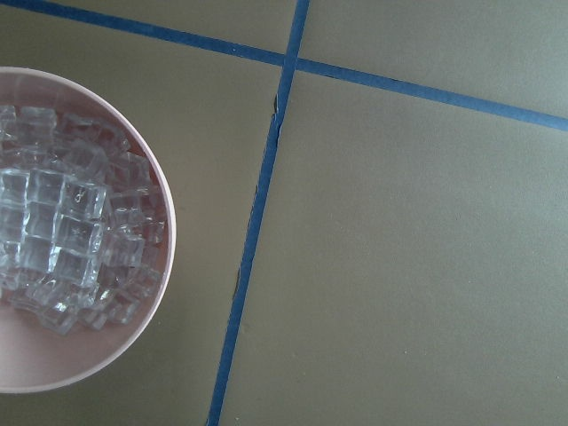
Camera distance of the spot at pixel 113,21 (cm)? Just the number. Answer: 33.8
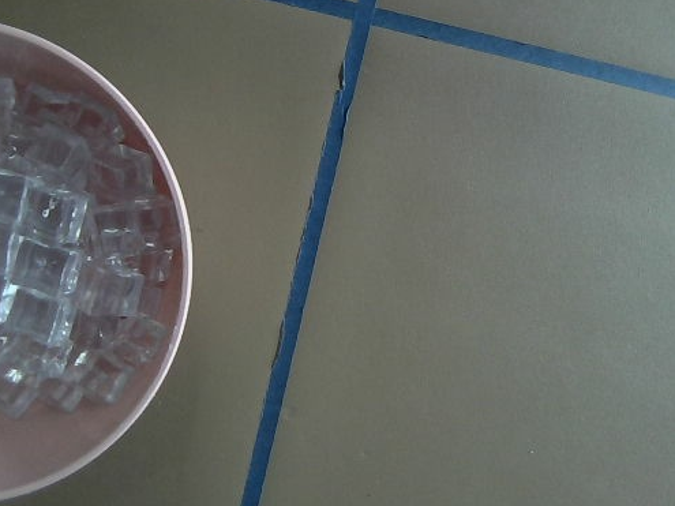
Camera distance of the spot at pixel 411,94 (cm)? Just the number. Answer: 35.2
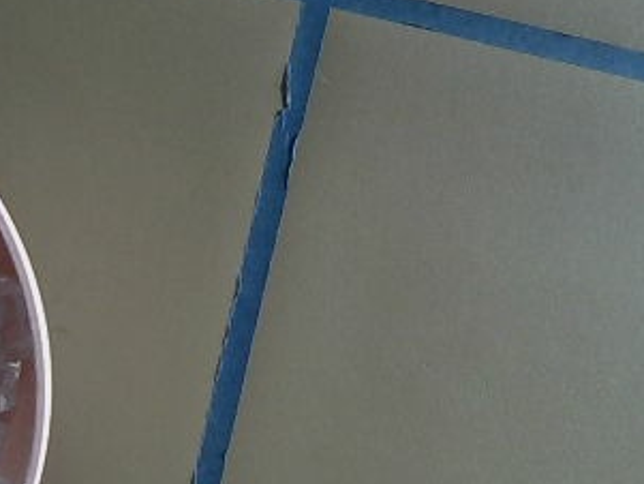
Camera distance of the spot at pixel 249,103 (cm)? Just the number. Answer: 35.9
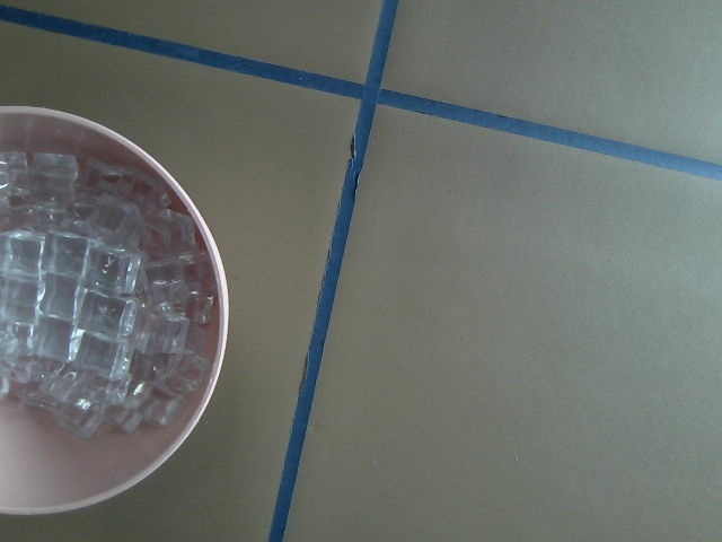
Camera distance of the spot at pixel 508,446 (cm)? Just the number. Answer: 36.5
